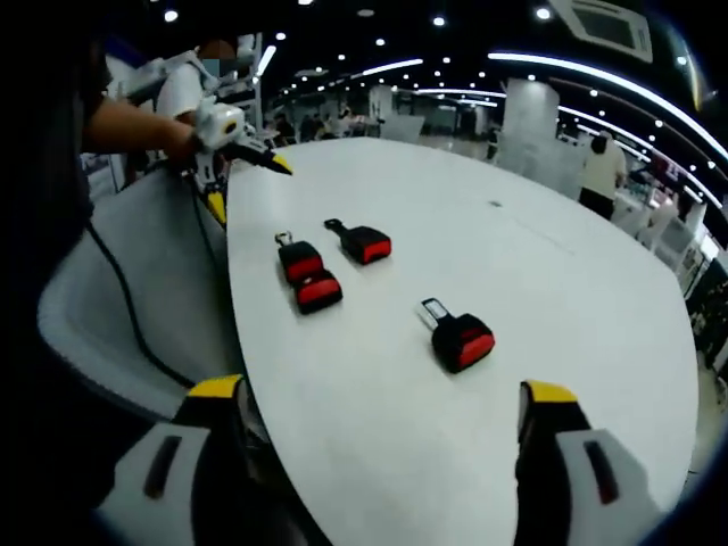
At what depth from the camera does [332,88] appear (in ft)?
14.194

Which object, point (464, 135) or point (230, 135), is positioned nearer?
point (230, 135)

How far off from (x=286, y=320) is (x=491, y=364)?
8.63 inches

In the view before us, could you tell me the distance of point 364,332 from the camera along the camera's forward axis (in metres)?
0.238

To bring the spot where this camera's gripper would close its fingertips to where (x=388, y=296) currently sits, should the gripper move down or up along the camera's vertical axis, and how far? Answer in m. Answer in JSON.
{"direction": "up", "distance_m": 0.041}

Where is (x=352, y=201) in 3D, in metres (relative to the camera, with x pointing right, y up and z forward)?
(-0.044, 0.171, 0.516)

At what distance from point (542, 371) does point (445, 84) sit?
632.4 centimetres

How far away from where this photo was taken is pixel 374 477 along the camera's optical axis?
130 millimetres

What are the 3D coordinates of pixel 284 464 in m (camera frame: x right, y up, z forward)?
(-0.066, -0.141, 0.133)

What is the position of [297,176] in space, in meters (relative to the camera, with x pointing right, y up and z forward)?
(-0.247, 0.339, 0.725)

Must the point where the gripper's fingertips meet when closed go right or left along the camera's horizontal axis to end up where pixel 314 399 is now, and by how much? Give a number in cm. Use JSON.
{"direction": "left", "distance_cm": 5.2}

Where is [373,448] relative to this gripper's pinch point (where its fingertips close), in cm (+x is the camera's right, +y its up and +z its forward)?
(-0.3, -6.6, 2.3)

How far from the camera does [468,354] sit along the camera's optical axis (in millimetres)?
189

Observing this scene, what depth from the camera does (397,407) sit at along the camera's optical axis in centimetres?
17.6

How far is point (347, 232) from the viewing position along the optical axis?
1.141 ft

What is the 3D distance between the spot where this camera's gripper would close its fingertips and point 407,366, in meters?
0.089

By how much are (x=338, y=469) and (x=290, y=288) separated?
215 millimetres

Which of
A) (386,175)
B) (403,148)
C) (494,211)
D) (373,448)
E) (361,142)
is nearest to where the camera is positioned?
(373,448)

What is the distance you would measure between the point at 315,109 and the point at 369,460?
20.423 feet

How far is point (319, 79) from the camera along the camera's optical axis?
13.430ft

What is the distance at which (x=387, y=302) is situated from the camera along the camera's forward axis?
10.76 inches

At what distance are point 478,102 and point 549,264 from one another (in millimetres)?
5552

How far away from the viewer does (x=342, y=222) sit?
435 mm

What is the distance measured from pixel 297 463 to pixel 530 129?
17.145 feet

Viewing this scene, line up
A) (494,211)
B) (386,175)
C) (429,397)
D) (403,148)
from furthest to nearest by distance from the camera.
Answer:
(403,148) → (386,175) → (494,211) → (429,397)

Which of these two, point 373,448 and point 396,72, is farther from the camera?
point 396,72
